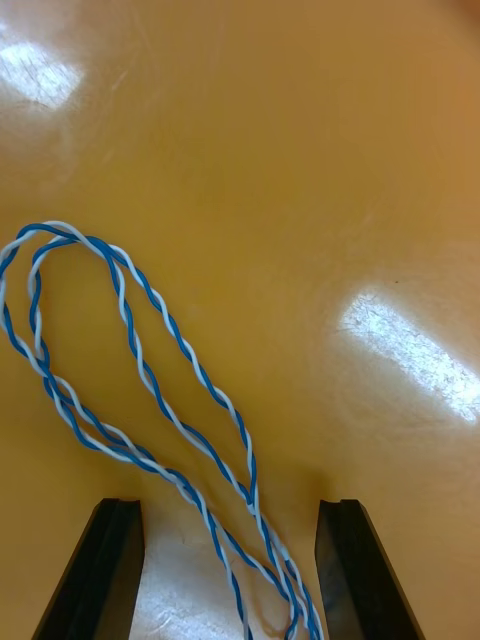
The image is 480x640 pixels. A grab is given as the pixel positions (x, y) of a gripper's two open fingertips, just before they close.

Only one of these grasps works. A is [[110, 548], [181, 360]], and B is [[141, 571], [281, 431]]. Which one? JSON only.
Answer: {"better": "A", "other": "misses"}

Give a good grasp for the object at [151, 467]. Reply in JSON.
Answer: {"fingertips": [[123, 504], [167, 408]]}

